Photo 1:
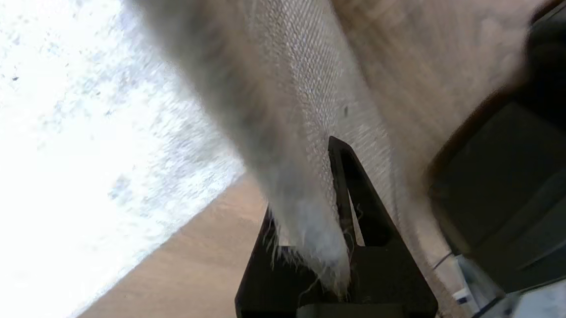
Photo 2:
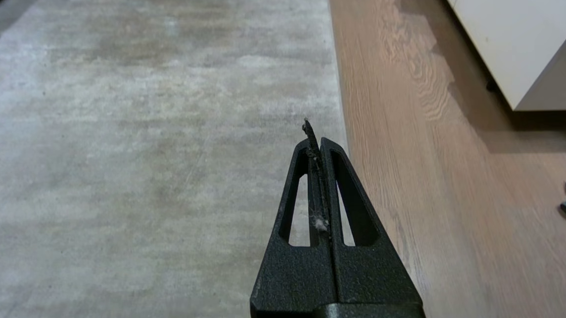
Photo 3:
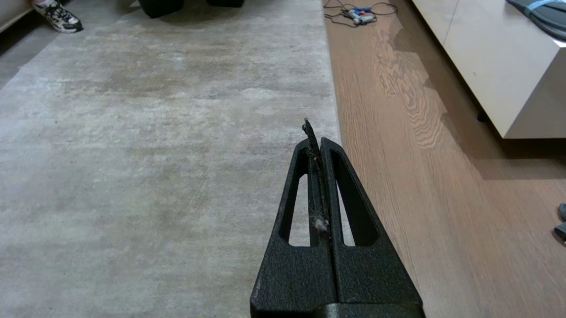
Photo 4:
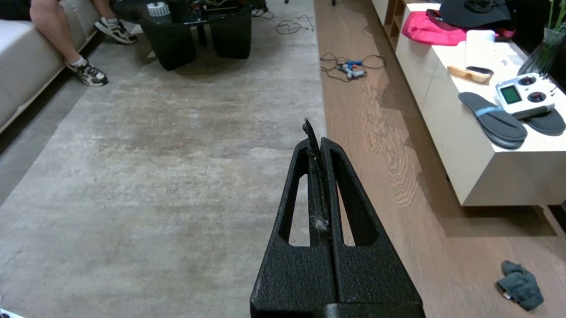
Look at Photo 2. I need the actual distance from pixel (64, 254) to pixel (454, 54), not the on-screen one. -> About 147cm
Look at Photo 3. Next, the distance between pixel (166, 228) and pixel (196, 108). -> About 54cm
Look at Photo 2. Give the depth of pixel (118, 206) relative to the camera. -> About 89cm
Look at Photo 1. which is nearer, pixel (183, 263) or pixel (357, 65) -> Pixel (357, 65)
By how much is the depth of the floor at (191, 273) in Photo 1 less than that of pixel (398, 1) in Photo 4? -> 142cm
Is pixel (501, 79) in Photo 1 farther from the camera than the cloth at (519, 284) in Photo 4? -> No
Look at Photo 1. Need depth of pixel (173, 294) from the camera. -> About 63cm
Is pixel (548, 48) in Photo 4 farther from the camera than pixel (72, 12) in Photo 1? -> Yes
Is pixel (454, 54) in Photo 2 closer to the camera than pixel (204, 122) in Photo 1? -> No
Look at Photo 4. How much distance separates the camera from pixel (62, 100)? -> About 192cm
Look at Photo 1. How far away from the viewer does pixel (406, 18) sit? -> About 34cm
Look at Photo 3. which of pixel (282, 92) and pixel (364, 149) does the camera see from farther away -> Pixel (282, 92)
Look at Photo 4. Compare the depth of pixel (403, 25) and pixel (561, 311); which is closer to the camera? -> Pixel (561, 311)
